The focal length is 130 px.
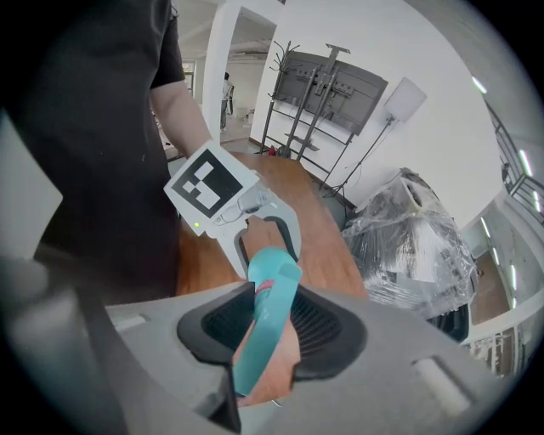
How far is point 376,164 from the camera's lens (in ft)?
3.780

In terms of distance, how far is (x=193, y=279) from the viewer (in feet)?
0.896

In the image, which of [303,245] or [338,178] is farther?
[338,178]

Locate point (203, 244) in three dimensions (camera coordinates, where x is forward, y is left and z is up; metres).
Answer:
(0.333, 0.197, -0.073)

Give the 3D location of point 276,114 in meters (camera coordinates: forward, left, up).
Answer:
(1.512, -0.045, 1.459)

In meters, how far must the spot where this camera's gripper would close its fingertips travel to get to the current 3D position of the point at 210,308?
0.057

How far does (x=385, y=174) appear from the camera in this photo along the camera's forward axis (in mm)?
1146

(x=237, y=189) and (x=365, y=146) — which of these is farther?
(x=365, y=146)

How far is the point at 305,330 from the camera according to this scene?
0.075 m

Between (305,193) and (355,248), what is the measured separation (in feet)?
1.322

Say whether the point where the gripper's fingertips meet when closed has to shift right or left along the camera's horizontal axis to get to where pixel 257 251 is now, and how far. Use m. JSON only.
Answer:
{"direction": "left", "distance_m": 0.040}

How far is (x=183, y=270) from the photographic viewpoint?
0.911ft

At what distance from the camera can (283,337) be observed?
24.4 cm

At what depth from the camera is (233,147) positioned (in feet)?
6.968

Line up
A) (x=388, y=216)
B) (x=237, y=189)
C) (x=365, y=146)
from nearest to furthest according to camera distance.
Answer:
(x=237, y=189) → (x=388, y=216) → (x=365, y=146)

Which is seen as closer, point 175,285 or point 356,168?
point 175,285

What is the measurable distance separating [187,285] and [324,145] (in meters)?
1.774

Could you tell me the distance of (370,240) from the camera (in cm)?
53.5

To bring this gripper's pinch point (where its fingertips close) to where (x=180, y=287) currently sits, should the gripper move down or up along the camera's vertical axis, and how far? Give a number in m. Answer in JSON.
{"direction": "down", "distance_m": 0.117}

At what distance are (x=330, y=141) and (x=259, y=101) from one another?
4.368 ft

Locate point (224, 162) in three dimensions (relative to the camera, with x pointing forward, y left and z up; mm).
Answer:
(107, 44, 51)

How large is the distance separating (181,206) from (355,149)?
1686 mm

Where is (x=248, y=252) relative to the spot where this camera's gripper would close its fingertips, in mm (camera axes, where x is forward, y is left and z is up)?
(248, 63, -45)

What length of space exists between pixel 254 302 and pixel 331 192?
6.130ft

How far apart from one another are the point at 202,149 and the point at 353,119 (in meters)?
1.548

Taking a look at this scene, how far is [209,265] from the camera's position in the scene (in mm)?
305

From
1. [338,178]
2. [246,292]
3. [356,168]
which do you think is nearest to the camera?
[246,292]
